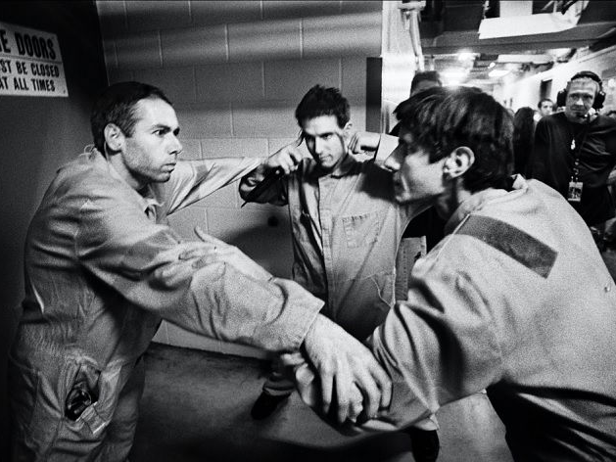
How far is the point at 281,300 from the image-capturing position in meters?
1.00

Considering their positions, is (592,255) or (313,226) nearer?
(592,255)

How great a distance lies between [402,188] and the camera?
1.39 meters

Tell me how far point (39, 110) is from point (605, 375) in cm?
282

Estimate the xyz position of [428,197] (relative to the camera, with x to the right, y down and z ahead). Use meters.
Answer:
(0.44, -0.12, 1.32)

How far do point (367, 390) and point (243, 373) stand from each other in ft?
6.74

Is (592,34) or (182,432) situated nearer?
(182,432)

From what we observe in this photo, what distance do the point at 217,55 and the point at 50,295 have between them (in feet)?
6.17

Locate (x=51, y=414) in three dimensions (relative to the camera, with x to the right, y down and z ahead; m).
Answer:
(-0.90, 0.64, 1.26)

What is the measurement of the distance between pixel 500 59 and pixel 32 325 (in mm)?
13446

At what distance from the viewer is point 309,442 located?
2119 mm

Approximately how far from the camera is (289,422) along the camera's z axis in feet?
7.43

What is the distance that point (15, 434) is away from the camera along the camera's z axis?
4.36ft

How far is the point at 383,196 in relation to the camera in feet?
6.57

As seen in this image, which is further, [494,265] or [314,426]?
[314,426]

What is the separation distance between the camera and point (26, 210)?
2.04 m

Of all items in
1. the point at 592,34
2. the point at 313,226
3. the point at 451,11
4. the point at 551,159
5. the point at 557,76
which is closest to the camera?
the point at 313,226

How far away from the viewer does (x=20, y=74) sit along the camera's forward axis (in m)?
1.98

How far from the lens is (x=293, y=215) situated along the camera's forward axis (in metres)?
2.13

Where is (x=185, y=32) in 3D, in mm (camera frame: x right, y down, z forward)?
(-845, -1369, 2475)

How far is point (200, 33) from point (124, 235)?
6.43ft

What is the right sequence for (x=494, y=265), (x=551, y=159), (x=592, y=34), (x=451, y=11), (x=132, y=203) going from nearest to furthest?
(x=494, y=265) < (x=132, y=203) < (x=551, y=159) < (x=451, y=11) < (x=592, y=34)

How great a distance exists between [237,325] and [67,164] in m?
0.93
